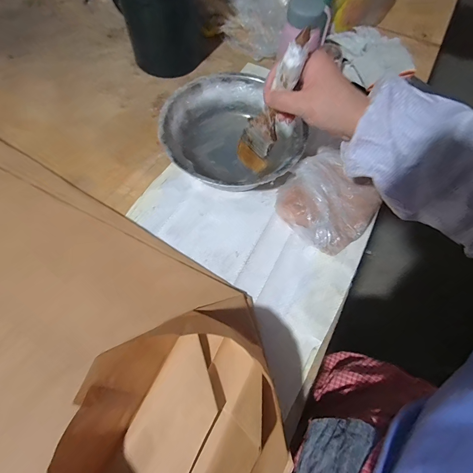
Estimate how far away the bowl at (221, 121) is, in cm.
47.7
